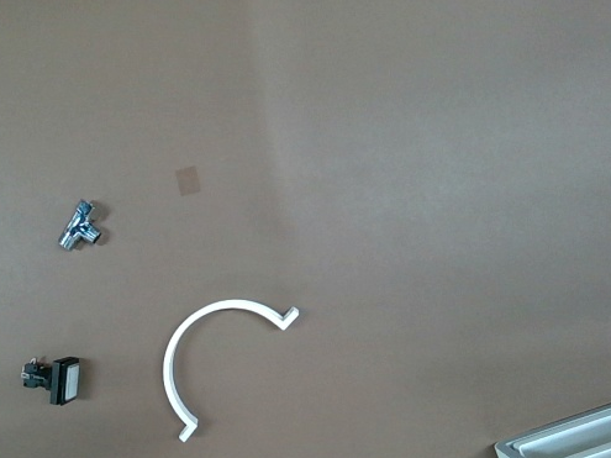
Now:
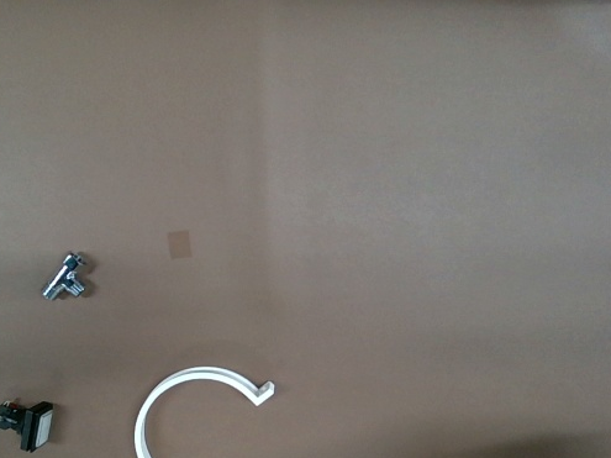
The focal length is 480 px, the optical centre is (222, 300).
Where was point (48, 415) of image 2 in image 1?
[75, 367]
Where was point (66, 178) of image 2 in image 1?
[72, 129]
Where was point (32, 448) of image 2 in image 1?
[62, 402]
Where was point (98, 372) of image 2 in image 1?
[120, 317]
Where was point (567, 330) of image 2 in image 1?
[587, 218]
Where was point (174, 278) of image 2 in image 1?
[186, 213]
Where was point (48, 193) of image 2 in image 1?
[57, 146]
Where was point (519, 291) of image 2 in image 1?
[531, 185]
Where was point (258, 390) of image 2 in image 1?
[283, 317]
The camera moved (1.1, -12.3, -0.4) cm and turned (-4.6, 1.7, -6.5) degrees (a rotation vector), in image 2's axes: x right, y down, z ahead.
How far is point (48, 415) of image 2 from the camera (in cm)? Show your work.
Same point in image 1: (75, 367)
Lens distortion: small
With the camera's turn undone = (75, 367) rotated by (4.6, -1.7, 6.5) degrees = (56, 311)
Shift in y = 311 - 415 = -104 px
Pixels from centre = 311 - 300 = 11 px
Depth = (focal length * move down - pixels from centre * move ahead) / shift = (480 * (-12.3) - 11 * (-0.4)) / (-104) = (-5904 - (-4.4)) / (-104) = -5899.6 / (-104) = 56.7 cm
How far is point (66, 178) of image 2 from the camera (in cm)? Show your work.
Same point in image 1: (72, 129)
Lens distortion: small
With the camera's turn undone = (72, 129) rotated by (4.6, -1.7, 6.5) degrees = (74, 65)
Shift in y = 65 - 178 = -113 px
Pixels from centre = 65 - 300 = -235 px
Depth = (focal length * move down - pixels from centre * move ahead) / shift = (480 * (-12.3) - (-235) * (-0.4)) / (-113) = (-5904 - 94) / (-113) = -5998 / (-113) = 53.1 cm
